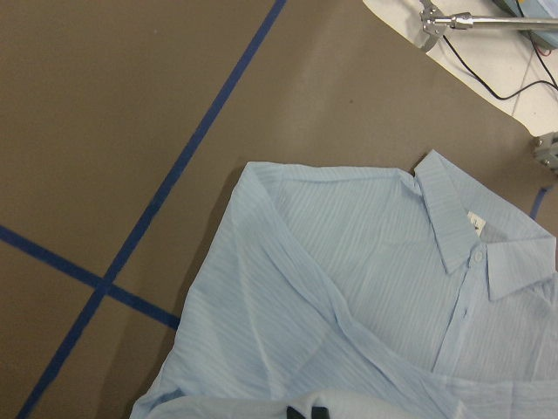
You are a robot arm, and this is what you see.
Find the distance between the point at <160, 353> and the camera. (in centimeters) Format: JSON
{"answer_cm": 34.5}
From this vantage point, how far off is the point at <26, 219>? (in centimeters) Format: JSON
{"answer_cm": 32.6}
Taking depth into account, what's the distance between the point at <160, 353> and the point at <268, 349>? (in centimeters) Format: JSON
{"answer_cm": 9.6}
How far back from the lens is the point at <511, 362>? (in centimeters) Format: JSON
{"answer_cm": 46.3}
How much further away from here is the point at <511, 349> than the point at <90, 15>? (in centimeters) Format: JSON
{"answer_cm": 9.8}
What is the distance between the camera and the point at <362, 306>? (in centimeters) Format: JSON
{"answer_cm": 40.8}
Where along the depth axis is the point at <268, 349>, counting from the camera? (in centimeters) Format: JSON
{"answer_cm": 37.3}
What is the direct line distance between the point at <26, 219> and the point at <362, 306>? (in centimeters) Format: JSON
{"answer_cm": 31.2}
